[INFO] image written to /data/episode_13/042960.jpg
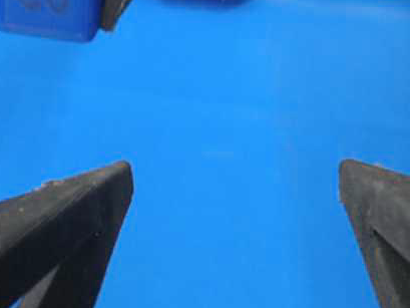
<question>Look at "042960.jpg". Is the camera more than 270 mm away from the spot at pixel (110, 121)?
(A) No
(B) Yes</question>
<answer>B</answer>
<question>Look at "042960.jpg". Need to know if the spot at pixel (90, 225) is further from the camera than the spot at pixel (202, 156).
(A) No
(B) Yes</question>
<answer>A</answer>
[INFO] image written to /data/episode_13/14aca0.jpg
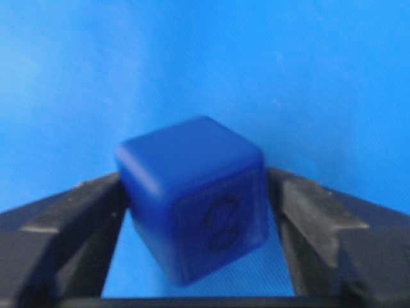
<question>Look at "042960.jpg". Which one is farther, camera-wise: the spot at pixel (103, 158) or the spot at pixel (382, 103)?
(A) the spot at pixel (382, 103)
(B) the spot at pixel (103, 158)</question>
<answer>A</answer>
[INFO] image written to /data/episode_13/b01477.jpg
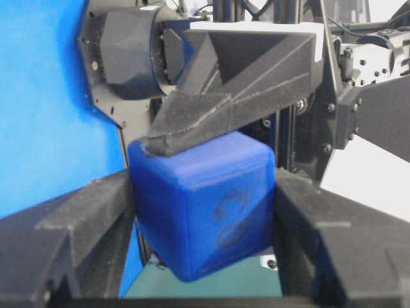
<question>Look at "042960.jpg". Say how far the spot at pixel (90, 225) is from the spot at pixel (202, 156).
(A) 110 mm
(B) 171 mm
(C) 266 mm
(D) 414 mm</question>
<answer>D</answer>
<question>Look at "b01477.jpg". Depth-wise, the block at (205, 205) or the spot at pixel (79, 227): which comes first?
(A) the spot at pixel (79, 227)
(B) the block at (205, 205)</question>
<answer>A</answer>
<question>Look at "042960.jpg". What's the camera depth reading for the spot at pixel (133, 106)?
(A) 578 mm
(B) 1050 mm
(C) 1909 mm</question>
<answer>A</answer>
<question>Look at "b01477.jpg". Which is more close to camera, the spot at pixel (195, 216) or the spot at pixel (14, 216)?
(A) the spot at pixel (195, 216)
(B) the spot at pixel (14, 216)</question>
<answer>B</answer>
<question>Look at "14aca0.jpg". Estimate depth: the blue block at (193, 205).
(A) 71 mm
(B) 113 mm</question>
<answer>B</answer>
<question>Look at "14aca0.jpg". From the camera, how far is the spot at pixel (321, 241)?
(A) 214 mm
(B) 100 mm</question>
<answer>B</answer>
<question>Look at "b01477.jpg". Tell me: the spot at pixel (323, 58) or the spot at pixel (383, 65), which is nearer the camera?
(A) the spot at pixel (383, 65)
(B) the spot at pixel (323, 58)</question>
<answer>B</answer>
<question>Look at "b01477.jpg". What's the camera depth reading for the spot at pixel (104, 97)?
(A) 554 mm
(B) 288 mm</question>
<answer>A</answer>
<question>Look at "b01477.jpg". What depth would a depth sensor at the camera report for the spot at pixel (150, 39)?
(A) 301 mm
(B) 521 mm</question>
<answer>B</answer>
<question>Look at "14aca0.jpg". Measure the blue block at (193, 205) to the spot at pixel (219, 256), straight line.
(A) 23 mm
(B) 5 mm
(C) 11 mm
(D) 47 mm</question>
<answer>A</answer>
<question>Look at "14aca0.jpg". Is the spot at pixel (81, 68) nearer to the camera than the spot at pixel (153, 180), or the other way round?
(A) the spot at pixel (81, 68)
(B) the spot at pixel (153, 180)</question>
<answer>B</answer>
